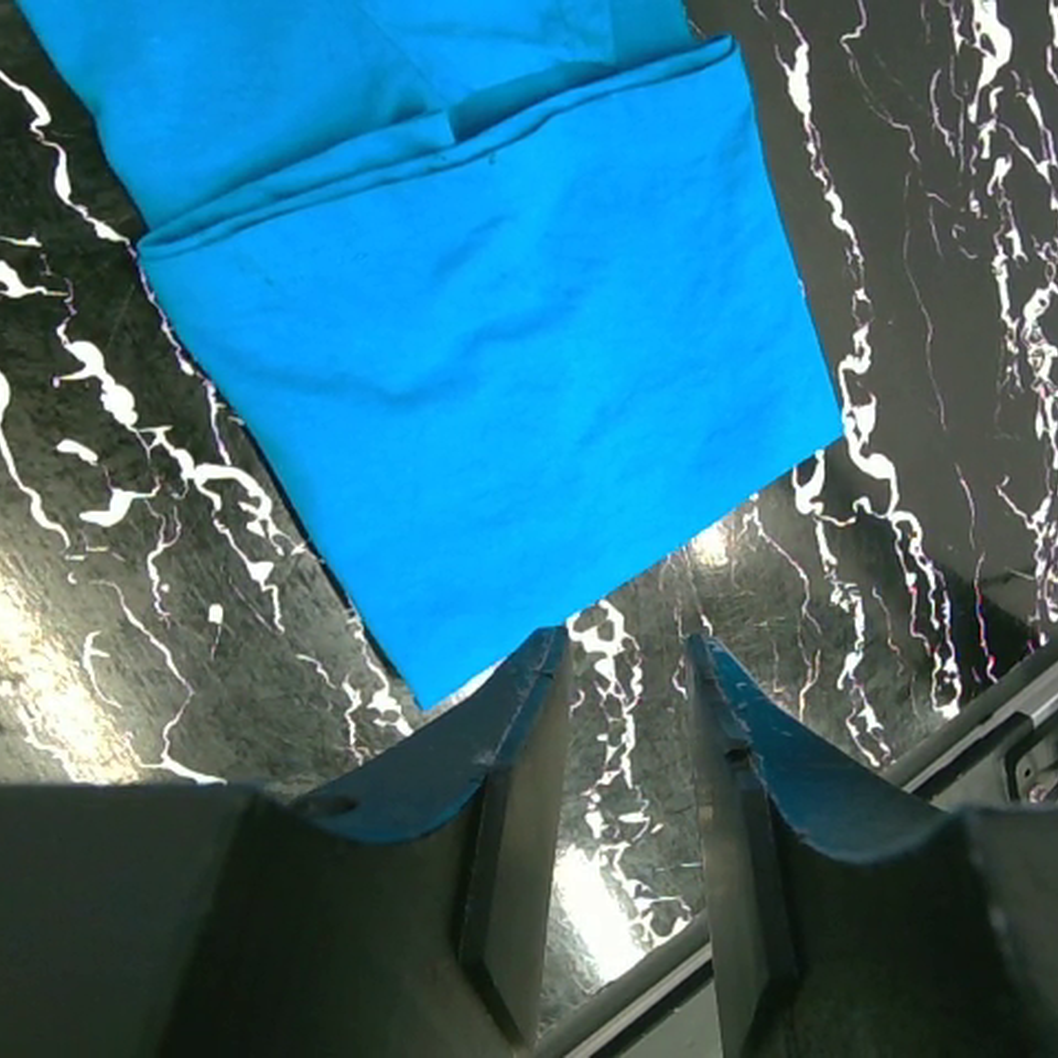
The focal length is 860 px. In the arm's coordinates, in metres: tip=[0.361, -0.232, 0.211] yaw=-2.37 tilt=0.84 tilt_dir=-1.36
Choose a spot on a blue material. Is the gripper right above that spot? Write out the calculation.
Blue material: pixel (470, 254)
Where the gripper would land: (369, 507)
Gap right in the image: about 0.037 m
Gap up in the image: about 0.088 m
Image right, in the arm's axes = (cos(yaw), sin(yaw)) = (cos(-2.37), sin(-2.37)) = (-0.717, -0.697)
Image up, in the arm's axes = (-sin(yaw), cos(yaw)) = (0.697, -0.717)
Move = gap right * image right + gap up * image up = 0.037 * (-0.717, -0.697) + 0.088 * (0.697, -0.717) = (0.035, -0.089) m
New position = tip + move = (0.361, -0.232) + (0.035, -0.089) = (0.396, -0.321) m
Distance to move = sqrt(0.035^2 + (-0.089)^2) = 0.096 m
Lined up (within 0.02 m)? 0.096 >= 0.02, so no
